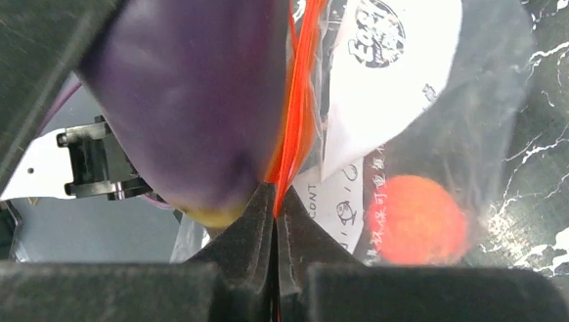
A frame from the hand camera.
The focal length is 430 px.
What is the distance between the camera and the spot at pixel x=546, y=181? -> About 317 millimeters from the camera.
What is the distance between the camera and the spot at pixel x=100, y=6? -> About 92 millimeters from the camera.
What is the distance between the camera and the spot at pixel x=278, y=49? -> About 128 millimeters from the camera.
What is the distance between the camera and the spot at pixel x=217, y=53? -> About 111 millimeters from the camera.
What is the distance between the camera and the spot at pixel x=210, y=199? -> About 140 millimeters from the camera.
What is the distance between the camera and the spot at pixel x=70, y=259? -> About 712 millimeters from the camera.
